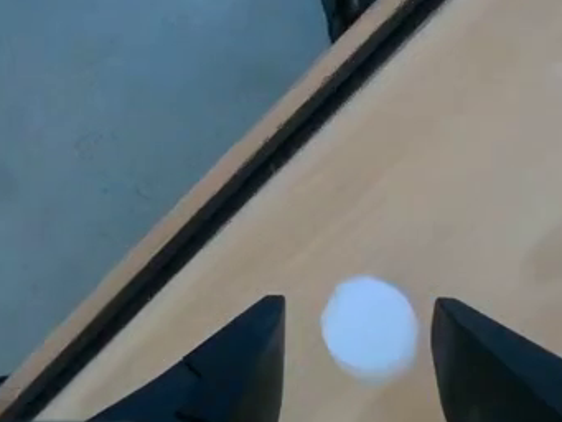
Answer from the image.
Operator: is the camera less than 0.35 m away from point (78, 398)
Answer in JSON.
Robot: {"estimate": true}
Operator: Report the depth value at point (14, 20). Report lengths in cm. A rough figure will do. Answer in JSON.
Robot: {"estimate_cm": 134}
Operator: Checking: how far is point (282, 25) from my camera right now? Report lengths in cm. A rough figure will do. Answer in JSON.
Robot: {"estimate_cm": 117}
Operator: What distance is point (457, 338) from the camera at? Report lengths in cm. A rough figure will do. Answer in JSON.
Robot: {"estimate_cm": 9}
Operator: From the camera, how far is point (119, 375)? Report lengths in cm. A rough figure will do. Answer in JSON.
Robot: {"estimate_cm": 22}
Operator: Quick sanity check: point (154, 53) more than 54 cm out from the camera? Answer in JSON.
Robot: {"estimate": true}
